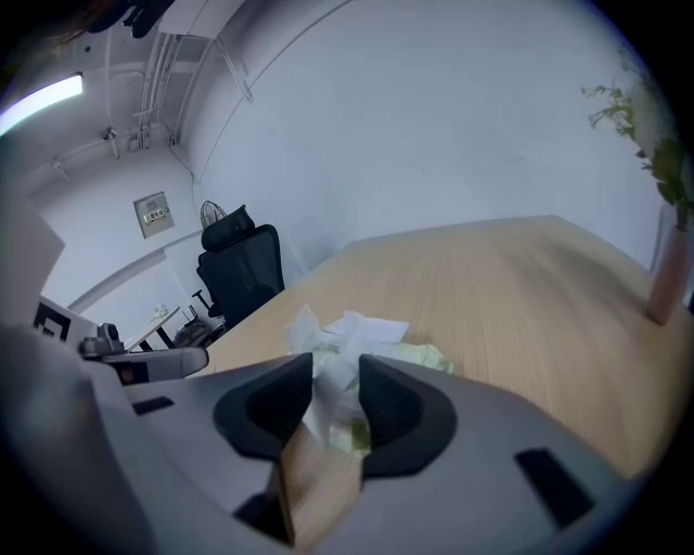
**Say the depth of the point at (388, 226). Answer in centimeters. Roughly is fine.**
The depth is 79 cm.

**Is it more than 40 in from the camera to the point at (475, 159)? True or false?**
false

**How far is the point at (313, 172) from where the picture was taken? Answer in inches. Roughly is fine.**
Around 34 in.

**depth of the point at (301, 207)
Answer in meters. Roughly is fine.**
It's roughly 1.02 m from the lens.

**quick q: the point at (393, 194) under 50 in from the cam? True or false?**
true

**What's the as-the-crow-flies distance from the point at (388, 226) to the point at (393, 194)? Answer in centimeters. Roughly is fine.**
I'd say 16 cm.

